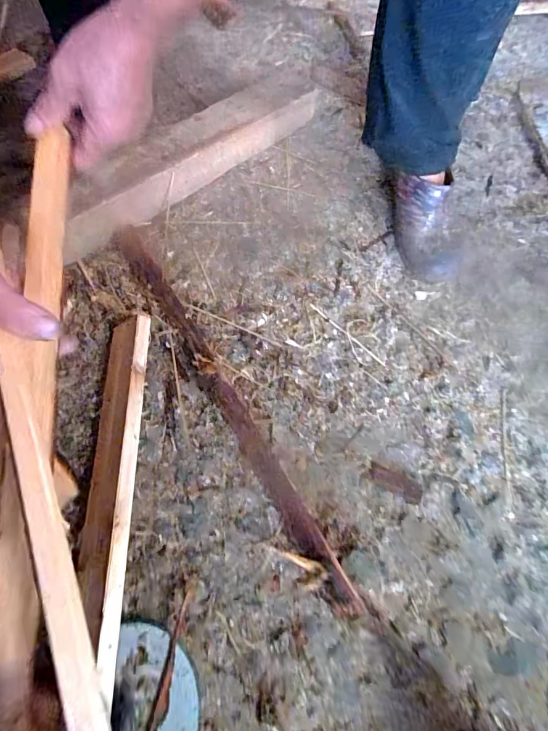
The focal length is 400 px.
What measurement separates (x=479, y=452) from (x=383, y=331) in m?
0.160

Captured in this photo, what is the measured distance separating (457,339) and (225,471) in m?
0.315

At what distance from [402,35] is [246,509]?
504 millimetres

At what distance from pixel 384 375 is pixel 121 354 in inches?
11.84

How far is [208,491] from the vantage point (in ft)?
1.398

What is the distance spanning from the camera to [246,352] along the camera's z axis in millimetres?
473

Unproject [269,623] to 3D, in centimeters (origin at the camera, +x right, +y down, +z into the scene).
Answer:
(-0.8, 22.6, 40.3)

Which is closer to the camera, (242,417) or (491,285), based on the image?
(242,417)

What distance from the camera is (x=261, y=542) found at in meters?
0.419

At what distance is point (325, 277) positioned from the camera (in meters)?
0.515

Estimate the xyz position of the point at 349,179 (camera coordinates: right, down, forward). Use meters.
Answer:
(0.110, -0.277, 0.569)

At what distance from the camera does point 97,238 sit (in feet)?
1.550

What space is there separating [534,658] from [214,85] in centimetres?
81.6

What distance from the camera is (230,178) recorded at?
54.7 centimetres

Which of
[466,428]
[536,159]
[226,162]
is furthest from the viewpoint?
[536,159]

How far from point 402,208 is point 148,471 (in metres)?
0.442

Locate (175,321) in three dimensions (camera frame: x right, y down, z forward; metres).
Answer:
(-0.118, -0.055, 0.461)

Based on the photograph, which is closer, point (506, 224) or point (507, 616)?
point (507, 616)

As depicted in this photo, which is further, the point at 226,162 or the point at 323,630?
the point at 226,162

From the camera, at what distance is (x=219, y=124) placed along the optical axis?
0.493 meters

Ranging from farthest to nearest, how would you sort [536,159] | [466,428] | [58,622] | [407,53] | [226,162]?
[536,159] → [226,162] → [466,428] → [407,53] → [58,622]

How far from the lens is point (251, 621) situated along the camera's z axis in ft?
1.318

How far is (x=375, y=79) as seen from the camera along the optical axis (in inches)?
16.72
